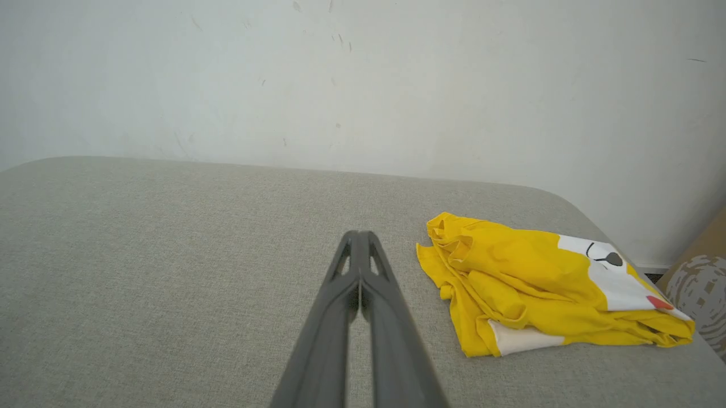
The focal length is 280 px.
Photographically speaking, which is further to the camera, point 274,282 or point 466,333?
point 274,282

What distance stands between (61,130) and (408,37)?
865 mm

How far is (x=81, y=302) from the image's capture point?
0.245 m

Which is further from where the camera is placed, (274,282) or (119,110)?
(119,110)

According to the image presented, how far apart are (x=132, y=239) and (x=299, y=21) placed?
17.52 inches

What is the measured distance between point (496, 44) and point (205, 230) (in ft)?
1.839

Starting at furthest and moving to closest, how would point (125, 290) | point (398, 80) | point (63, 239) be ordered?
point (398, 80) > point (63, 239) > point (125, 290)

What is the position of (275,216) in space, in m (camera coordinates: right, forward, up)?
(-0.109, 0.360, -0.017)

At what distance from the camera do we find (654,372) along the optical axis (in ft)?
0.725

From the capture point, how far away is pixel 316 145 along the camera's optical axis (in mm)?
632

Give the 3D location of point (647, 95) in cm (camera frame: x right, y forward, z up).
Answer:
(55.6, 51.4, 20.9)

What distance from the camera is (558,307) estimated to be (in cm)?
23.1

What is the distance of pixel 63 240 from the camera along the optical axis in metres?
0.307

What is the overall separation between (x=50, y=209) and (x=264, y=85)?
0.397 meters

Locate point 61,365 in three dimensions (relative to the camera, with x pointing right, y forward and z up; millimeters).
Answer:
(-237, 206, -129)

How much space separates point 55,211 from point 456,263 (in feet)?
1.684

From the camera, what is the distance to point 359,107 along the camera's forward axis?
1.897ft

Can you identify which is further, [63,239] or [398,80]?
[398,80]

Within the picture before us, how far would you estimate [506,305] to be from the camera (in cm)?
22.0

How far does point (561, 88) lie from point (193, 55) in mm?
727

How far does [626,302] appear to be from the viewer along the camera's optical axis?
0.239m

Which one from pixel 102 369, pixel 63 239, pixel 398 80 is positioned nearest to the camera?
pixel 102 369

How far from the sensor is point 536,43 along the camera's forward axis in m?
0.489
